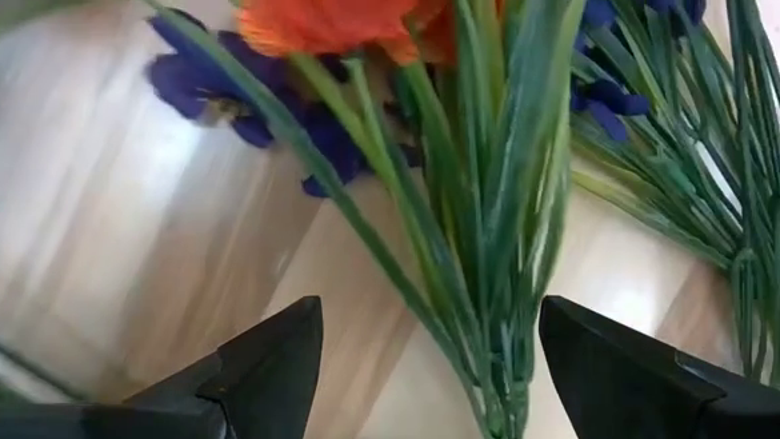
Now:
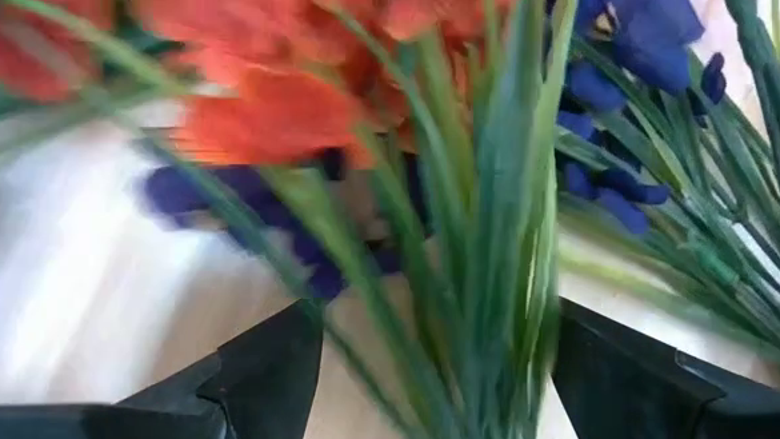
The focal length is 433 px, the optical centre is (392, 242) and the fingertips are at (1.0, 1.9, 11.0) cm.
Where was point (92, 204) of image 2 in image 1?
[86, 88]
